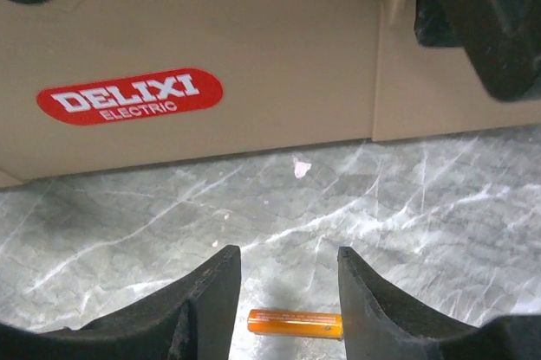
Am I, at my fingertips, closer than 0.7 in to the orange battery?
Nope.
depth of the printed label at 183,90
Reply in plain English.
About 6.1 in from the camera.
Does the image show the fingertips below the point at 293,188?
Yep.
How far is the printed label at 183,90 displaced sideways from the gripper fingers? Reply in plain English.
Around 1.7 in left.
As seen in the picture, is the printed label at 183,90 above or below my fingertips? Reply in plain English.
The printed label at 183,90 appears above the fingertips in the picture.
